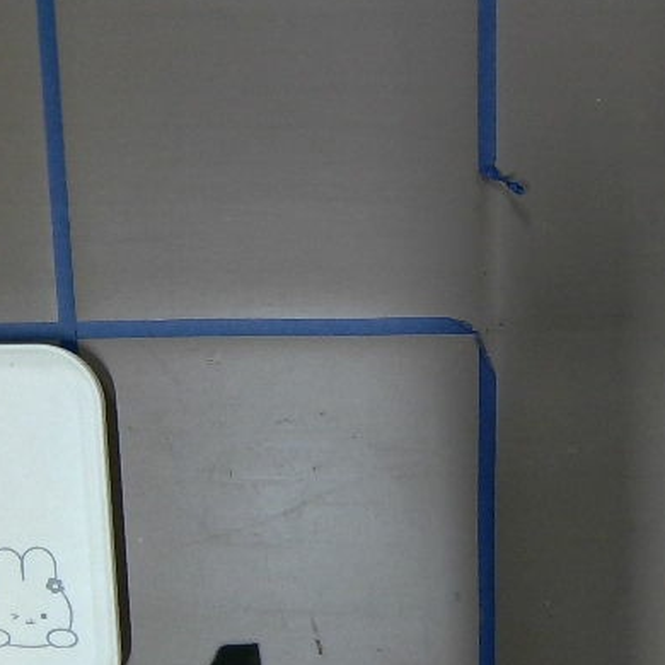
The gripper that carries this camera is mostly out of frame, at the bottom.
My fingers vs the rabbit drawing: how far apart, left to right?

In the left-right direction, the rabbit drawing is displaced from the claw by 26.9 cm to the left.

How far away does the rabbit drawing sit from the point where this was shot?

Seen from the camera, the rabbit drawing lies at a depth of 47.7 cm.

